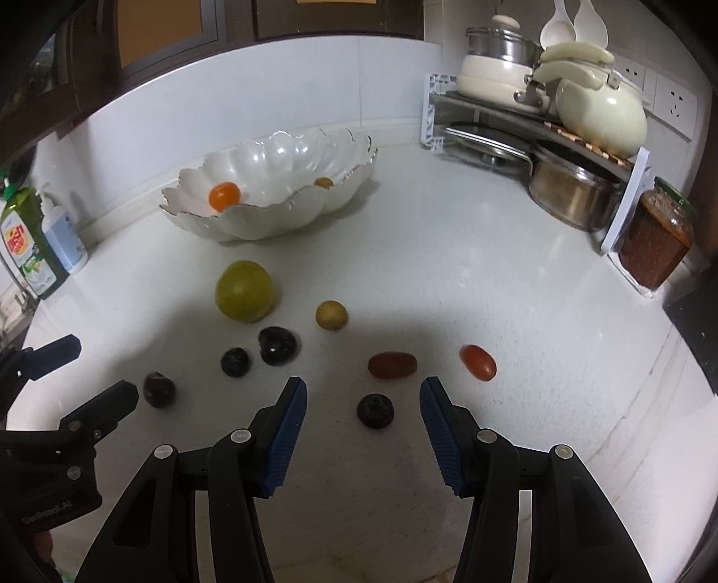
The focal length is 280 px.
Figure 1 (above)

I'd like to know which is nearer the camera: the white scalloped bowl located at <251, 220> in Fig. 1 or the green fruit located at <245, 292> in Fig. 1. the green fruit
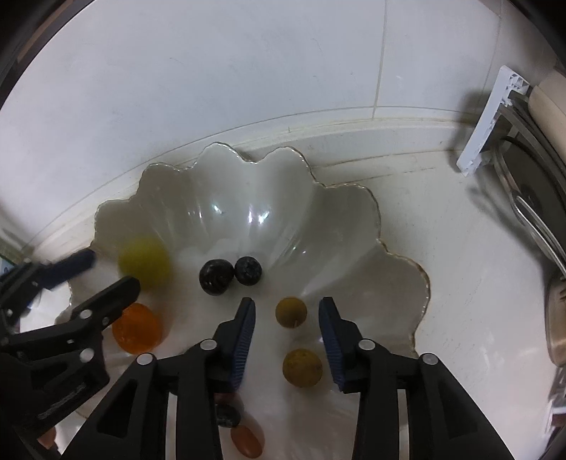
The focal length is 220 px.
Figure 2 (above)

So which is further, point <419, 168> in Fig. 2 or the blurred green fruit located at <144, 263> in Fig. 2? That would be point <419, 168> in Fig. 2.
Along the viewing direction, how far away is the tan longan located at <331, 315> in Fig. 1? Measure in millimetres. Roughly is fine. Close to 193mm.
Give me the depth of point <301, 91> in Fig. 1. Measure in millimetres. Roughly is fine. Looks like 360mm.
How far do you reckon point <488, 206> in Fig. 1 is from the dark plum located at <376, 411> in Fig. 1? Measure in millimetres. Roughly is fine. 313mm
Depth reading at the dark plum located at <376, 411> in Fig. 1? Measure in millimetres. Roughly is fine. 151mm or so.
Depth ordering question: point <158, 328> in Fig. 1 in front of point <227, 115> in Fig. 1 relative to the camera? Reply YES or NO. YES.
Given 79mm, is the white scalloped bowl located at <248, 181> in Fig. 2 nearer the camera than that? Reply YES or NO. NO.
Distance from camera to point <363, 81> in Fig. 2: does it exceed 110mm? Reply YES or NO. YES.
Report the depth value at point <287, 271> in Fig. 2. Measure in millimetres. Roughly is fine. Roughly 163mm.
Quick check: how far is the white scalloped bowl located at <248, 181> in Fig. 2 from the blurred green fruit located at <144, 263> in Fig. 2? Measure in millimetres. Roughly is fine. approx 114mm
